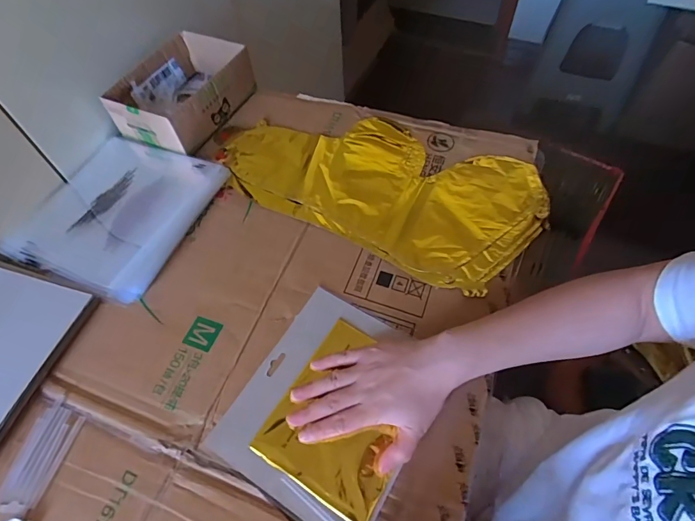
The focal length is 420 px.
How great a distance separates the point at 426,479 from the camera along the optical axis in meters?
0.37

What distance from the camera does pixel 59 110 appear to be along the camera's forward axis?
0.58 metres

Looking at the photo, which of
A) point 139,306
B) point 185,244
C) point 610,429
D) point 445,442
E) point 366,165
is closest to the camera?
point 610,429

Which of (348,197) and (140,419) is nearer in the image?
(140,419)

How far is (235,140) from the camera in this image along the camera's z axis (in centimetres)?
60.7

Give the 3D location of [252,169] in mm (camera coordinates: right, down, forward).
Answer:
(-131, -127, 575)

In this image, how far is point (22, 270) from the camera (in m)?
0.48

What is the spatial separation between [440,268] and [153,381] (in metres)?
0.33

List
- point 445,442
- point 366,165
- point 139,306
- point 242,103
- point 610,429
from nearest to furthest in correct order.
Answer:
point 610,429
point 445,442
point 139,306
point 366,165
point 242,103

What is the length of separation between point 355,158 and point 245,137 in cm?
16.8

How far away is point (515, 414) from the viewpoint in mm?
539

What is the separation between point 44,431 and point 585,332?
524 mm

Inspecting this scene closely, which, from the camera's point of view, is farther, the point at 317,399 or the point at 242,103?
the point at 242,103

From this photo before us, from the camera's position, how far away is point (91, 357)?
43.6cm

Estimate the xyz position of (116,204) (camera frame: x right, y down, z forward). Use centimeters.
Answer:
(-30.3, -7.4, 54.2)

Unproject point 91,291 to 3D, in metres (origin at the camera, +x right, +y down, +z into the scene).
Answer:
(-0.290, 0.035, 0.465)

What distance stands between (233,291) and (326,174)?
201mm

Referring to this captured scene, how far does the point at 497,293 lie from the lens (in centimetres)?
47.0

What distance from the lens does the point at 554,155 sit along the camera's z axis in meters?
0.96

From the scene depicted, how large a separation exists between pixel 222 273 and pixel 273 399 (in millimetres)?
163

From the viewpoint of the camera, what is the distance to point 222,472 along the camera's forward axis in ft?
1.22

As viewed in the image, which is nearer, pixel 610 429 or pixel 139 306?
pixel 610 429

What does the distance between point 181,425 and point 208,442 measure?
0.106 feet
